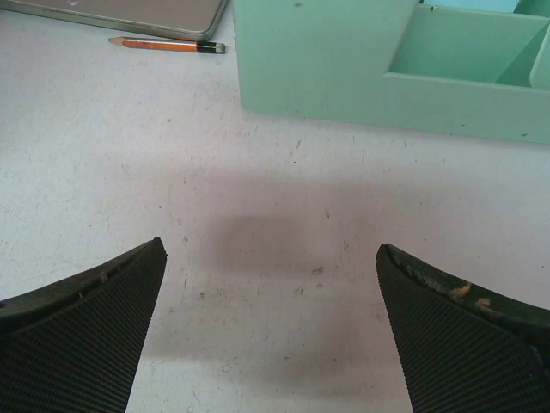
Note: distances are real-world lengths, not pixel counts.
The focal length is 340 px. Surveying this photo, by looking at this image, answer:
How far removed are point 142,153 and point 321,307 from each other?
14.1cm

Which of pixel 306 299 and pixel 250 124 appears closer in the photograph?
pixel 306 299

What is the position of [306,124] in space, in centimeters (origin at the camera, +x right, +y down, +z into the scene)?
(2.1, -5.7, 22.5)

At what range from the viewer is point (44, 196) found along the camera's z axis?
0.196 meters

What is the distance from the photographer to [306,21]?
15.9 cm

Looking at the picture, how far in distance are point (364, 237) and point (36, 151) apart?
0.206 meters

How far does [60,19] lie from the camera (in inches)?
10.06

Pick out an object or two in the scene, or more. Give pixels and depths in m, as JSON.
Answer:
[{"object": "pencil", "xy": [168, 44], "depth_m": 0.245}]

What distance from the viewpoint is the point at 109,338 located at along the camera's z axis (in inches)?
4.03

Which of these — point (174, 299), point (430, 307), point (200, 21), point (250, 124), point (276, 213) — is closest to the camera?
point (430, 307)

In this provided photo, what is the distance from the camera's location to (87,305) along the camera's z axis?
0.090m

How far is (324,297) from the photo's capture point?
0.586ft

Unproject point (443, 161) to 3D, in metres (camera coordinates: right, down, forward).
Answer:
(0.109, -0.031, 0.217)

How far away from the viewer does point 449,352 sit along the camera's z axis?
8.9 centimetres

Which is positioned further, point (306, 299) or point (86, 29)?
point (86, 29)

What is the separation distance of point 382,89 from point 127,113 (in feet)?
0.530

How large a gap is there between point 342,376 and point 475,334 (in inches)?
3.95

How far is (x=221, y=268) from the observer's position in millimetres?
183
